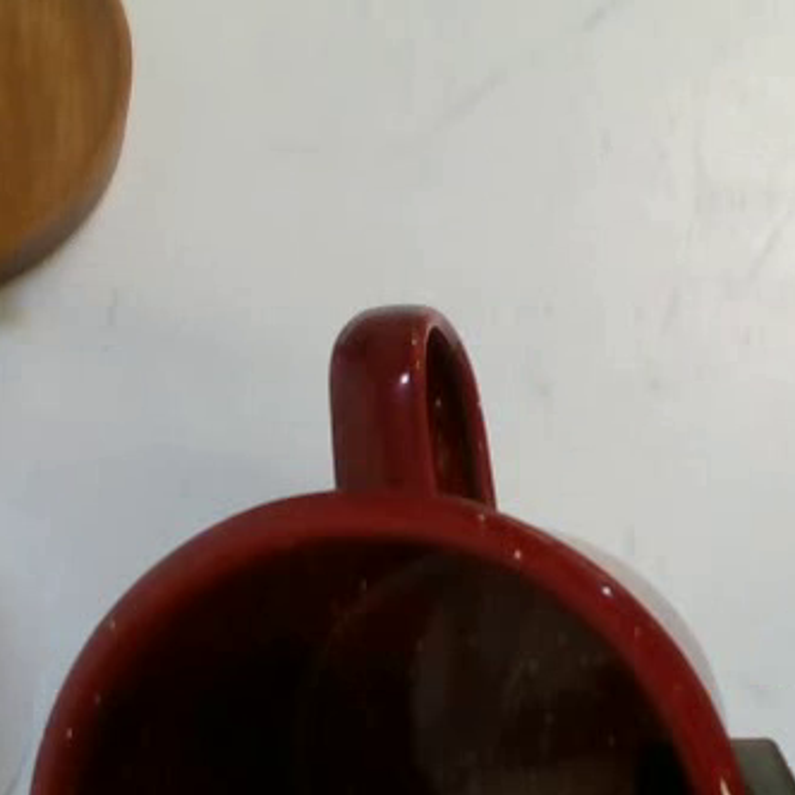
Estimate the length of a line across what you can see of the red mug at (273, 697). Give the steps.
Real span ≈ 7.7 cm
Edges: (40, 750), (652, 613)
Apparent span = √((652 - 40)² + (750 - 613)²) = 627 px
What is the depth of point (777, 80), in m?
0.44
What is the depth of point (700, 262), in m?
0.41
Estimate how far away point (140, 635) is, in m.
0.18
